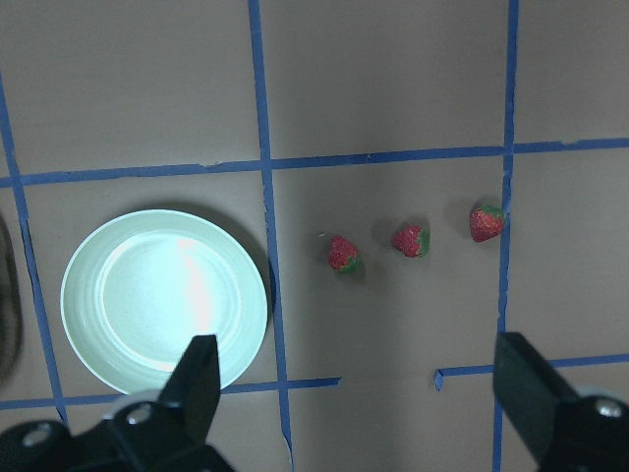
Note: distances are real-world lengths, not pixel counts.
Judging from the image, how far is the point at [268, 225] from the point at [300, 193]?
0.046m.
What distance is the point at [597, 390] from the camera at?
0.520m.
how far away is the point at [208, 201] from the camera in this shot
0.453m.
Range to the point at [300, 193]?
0.456m.
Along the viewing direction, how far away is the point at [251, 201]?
0.455m.
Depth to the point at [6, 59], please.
0.418m.
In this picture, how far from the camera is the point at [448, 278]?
0.482m.
